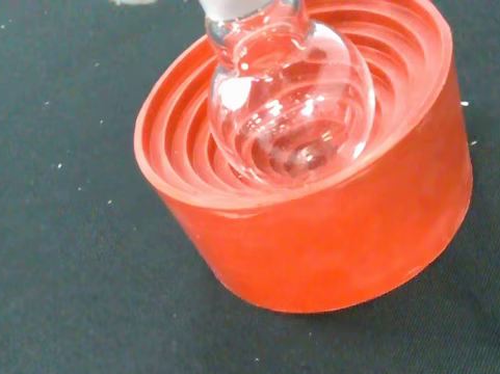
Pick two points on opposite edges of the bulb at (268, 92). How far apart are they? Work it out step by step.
Real size: about 4.6 cm
Opposite edges: (208, 97), (372, 86)
Apparent size = sqrt((372 - 208)^2 + (97 - 86)^2) = 164 px
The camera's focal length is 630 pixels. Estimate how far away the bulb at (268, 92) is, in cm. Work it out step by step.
Depth = focal length * real size / apparent size = 630 * 4.6 / 164 = 17.7 cm
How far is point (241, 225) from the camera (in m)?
0.160
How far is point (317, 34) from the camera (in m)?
0.170
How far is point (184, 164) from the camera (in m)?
0.190
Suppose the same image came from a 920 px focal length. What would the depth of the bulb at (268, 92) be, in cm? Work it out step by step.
Depth = focal length * real size / apparent size = 920 * 4.6 / 164 = 25.8 cm
